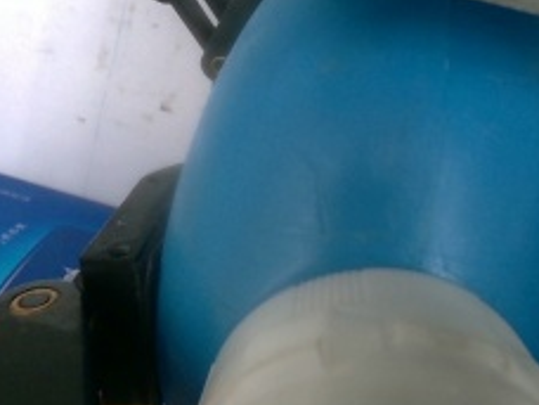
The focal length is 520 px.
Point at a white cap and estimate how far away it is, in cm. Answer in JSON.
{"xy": [374, 361], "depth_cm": 4.9}
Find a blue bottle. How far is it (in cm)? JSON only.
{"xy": [391, 150], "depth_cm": 6.6}
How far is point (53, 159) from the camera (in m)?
0.352
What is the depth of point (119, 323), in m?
0.077
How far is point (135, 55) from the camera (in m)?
0.330
